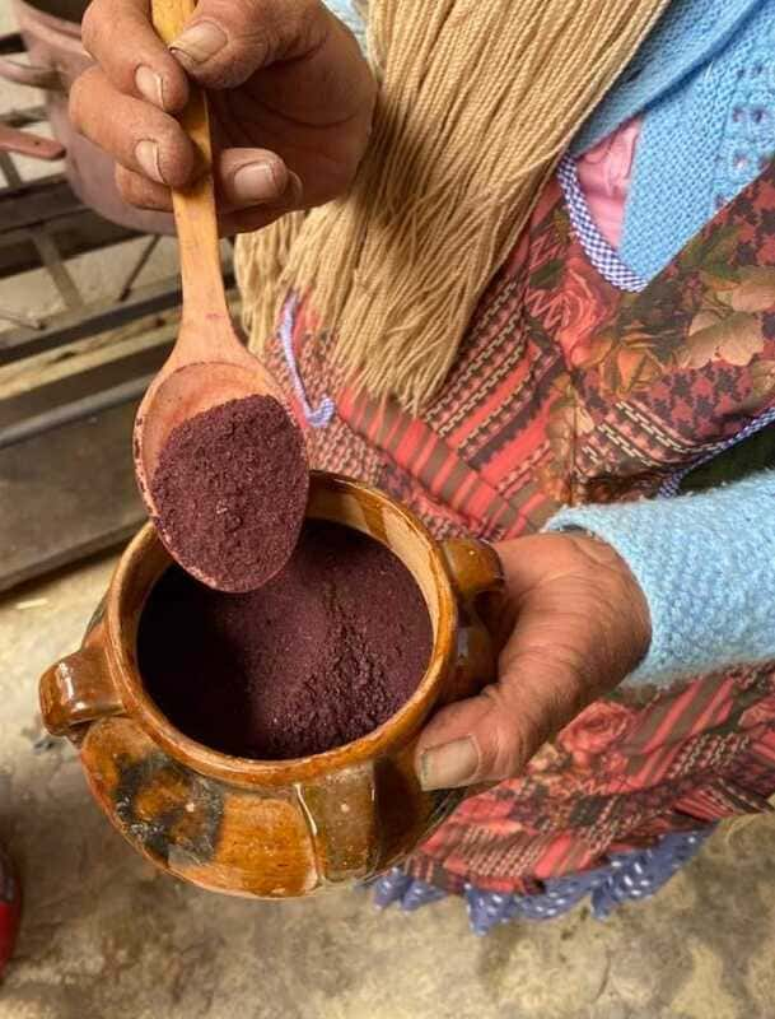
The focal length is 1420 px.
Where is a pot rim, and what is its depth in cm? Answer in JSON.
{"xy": [292, 766], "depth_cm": 48.4}
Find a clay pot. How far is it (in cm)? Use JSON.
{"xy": [274, 798], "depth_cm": 49.9}
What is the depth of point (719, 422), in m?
0.58
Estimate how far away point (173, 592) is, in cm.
56.9
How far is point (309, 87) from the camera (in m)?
0.61
